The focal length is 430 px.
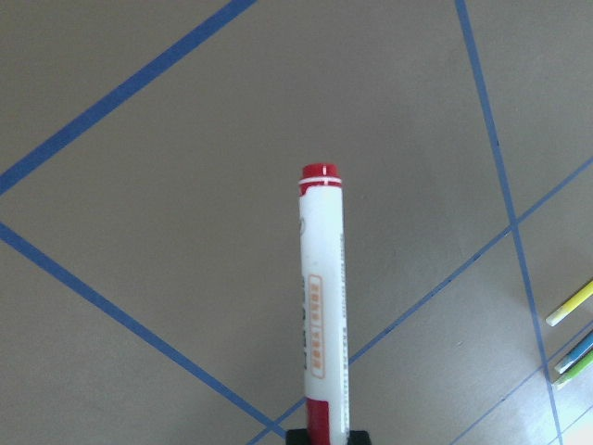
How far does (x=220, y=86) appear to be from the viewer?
1.049 feet

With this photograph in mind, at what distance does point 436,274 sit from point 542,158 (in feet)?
0.617

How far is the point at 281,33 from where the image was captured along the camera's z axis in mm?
321

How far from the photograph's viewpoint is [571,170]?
0.551 m

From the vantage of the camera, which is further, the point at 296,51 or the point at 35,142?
the point at 296,51

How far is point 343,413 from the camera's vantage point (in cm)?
13.2

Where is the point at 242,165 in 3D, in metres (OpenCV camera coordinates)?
(-0.045, -0.049, 0.356)

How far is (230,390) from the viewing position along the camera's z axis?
472 millimetres

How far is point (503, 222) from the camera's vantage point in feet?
1.777

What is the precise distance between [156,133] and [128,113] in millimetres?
23

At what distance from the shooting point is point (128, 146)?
312 millimetres

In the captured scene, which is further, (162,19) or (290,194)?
(290,194)

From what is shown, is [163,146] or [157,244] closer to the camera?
[163,146]

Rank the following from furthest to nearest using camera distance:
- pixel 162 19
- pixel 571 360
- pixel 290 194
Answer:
pixel 571 360 > pixel 290 194 > pixel 162 19

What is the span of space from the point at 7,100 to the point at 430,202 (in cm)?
38.8

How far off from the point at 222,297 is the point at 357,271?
151mm

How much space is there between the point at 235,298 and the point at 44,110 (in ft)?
0.740

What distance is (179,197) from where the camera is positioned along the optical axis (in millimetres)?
345

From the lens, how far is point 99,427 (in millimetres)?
420

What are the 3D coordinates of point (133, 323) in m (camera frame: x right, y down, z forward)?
(-0.144, 0.087, 0.380)

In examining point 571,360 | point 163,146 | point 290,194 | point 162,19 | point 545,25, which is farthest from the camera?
point 571,360

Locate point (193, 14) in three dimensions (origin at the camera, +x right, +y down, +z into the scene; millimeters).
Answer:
(-70, -142, 291)

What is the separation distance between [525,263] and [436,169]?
26.3 cm
